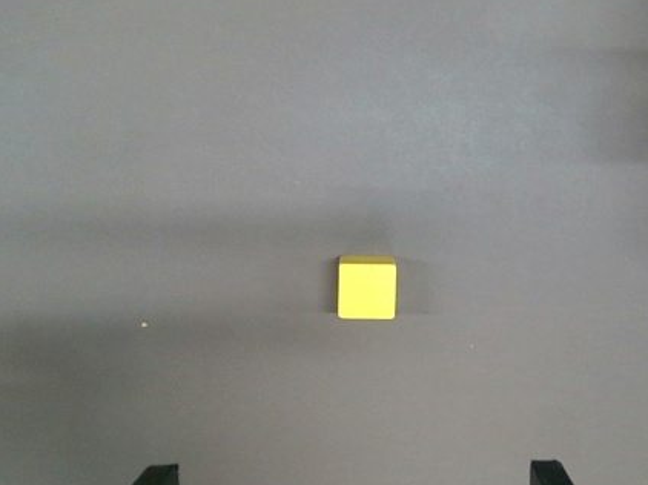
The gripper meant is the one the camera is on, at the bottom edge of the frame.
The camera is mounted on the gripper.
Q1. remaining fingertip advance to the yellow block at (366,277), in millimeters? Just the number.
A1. 355

